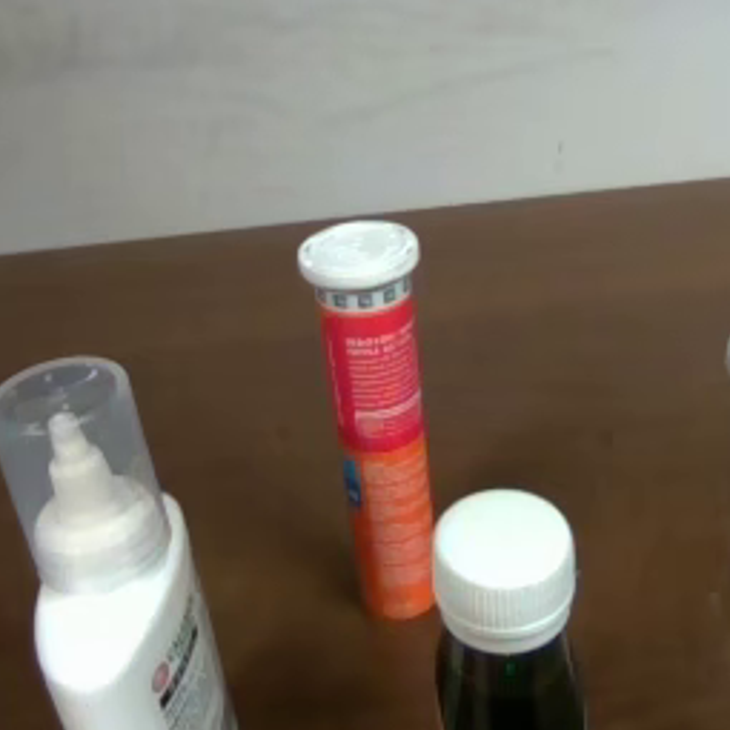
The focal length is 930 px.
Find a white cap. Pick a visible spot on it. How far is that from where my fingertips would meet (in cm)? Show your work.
Where the fingertips would meet: pixel (424, 660), depth ≈ 9.5 cm
White cap: pixel (502, 531), depth ≈ 19.4 cm
Ahead = object depth - fingertip depth = 19.4 - 9.5 = 9.9 cm
Right of the fingertips ≈ 1.5 cm
Down from the fingertips ≈ 0.8 cm
Straight-line distance = √(ahead² + right² + down²) = √(9.9² + 1.5² + 0.8²) = 10.0 cm
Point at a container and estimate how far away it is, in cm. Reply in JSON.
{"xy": [356, 259], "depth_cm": 26.0}
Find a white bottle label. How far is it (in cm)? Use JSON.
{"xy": [184, 682], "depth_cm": 21.6}
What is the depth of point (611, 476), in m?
0.38
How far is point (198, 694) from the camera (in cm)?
22.3
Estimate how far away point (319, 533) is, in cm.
35.9
